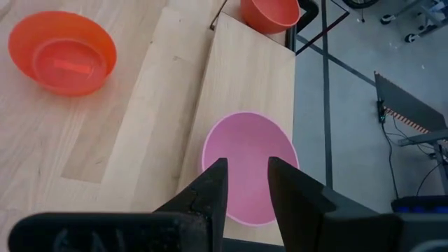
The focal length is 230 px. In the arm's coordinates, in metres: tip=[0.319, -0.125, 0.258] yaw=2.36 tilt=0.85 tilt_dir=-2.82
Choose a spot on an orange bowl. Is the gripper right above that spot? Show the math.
Orange bowl: at (61, 46)
Going straight down, the gripper lands at: (149, 200)
Gap right in the picture ≈ -0.157 m
Gap up in the picture ≈ 0.213 m
Picture right, in the arm's axes = (cos(yaw), sin(yaw)) = (cos(2.36), sin(2.36)) = (-0.710, 0.704)
Picture up, in the arm's axes = (-sin(yaw), cos(yaw)) = (-0.704, -0.710)
Move = gap right * picture right + gap up * picture up = -0.157 * (-0.710, 0.704) + 0.213 * (-0.704, -0.710) = (-0.038, -0.262) m
Goal = tip + move = (0.319, -0.125) + (-0.038, -0.262) = (0.281, -0.387) m
Length of the move = sqrt((-0.038)^2 + (-0.262)^2) = 0.265 m
Lined up (within 0.02 m)? 0.265 >= 0.02, so no
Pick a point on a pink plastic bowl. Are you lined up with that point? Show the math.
Pink plastic bowl: at (246, 139)
Going straight down, the gripper lands at: (149, 200)
Gap right in the picture ≈ 0.118 m
Gap up in the picture ≈ 0.088 m
Picture right, in the arm's axes = (cos(yaw), sin(yaw)) = (cos(2.36), sin(2.36)) = (-0.710, 0.704)
Picture up, in the arm's axes = (-sin(yaw), cos(yaw)) = (-0.704, -0.710)
Move = gap right * picture right + gap up * picture up = 0.118 * (-0.710, 0.704) + 0.088 * (-0.704, -0.710) = (-0.146, 0.021) m
Goal = tip + move = (0.319, -0.125) + (-0.146, 0.021) = (0.173, -0.104) m
Length of the move = sqrt((-0.146)^2 + 0.021^2) = 0.148 m
Lined up (within 0.02 m)? 0.148 >= 0.02, so no
